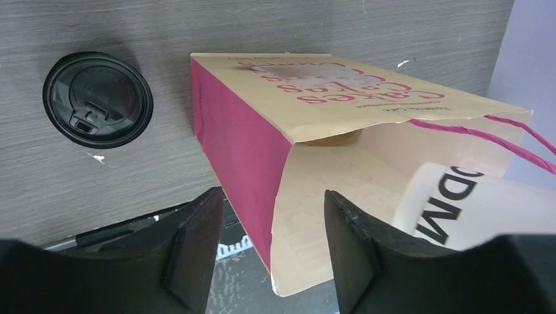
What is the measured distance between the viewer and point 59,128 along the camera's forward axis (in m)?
0.266

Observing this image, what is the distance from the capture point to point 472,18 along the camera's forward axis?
535 millimetres

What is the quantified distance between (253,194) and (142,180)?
10.33 inches

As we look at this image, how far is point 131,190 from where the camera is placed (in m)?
0.384

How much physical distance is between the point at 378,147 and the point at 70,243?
426mm

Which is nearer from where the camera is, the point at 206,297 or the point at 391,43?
the point at 206,297

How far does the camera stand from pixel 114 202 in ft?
1.249

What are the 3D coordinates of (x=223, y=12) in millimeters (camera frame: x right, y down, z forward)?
(-66, -177, 346)

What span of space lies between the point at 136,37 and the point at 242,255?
383 mm

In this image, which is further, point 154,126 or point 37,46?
point 154,126

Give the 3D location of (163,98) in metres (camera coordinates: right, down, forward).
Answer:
(-0.143, -0.074, 0.356)

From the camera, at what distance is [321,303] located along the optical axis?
699 millimetres

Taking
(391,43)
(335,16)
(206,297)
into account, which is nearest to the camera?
(206,297)

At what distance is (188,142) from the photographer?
393mm

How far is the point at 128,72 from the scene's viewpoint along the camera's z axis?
11.29 inches

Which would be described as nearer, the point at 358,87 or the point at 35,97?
the point at 358,87

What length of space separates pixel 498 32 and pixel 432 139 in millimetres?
480

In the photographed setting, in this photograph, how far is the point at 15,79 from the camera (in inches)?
11.30

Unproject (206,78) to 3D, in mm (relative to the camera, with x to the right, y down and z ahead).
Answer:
(-70, -77, 279)

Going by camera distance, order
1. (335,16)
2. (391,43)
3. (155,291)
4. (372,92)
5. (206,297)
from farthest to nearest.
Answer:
(391,43) → (335,16) → (372,92) → (206,297) → (155,291)

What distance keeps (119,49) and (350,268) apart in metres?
0.337

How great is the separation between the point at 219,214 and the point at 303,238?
4.15 inches

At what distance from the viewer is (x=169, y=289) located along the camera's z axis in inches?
2.96
